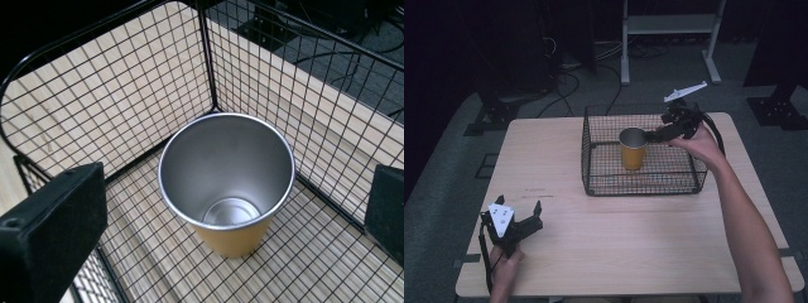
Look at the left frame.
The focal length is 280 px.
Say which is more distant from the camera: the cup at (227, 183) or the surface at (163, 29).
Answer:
the surface at (163, 29)
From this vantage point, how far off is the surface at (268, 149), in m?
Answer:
about 0.20 m
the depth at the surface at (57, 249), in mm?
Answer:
about 64 mm
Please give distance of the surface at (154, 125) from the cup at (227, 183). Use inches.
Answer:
about 6 in
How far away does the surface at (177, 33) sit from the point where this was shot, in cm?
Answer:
about 47 cm
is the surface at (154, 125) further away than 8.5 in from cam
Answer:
yes
